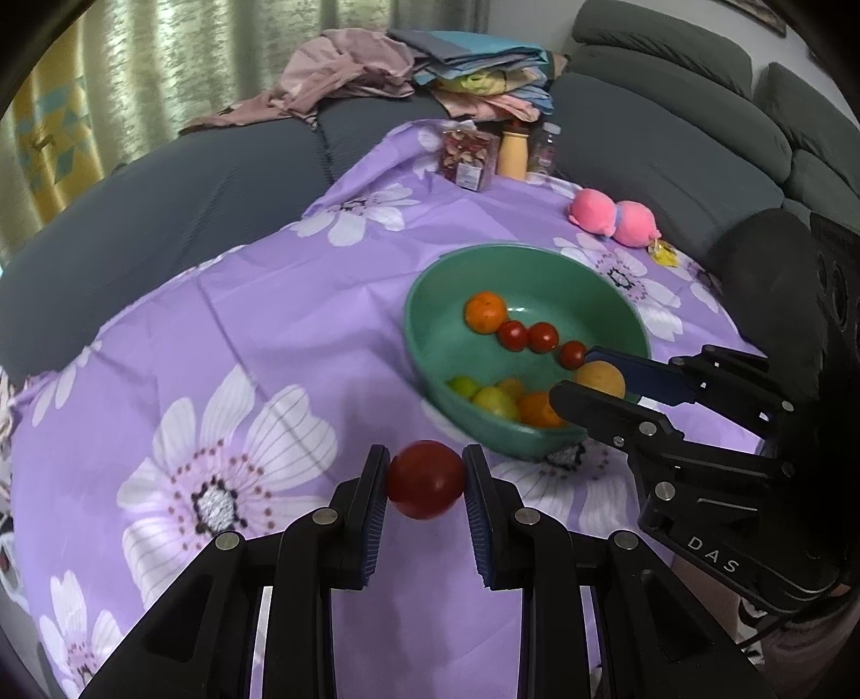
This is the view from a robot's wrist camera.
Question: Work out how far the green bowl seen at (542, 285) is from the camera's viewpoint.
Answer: 32.0 cm.

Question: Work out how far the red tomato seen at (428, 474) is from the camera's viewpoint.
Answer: 10.2 cm.

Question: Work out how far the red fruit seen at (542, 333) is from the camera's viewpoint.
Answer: 30.1 cm.

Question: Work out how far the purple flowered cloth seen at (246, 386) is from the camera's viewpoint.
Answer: 25.7 cm.

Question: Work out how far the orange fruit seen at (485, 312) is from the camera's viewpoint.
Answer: 31.0 cm.

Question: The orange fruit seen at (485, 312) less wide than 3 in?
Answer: Yes.

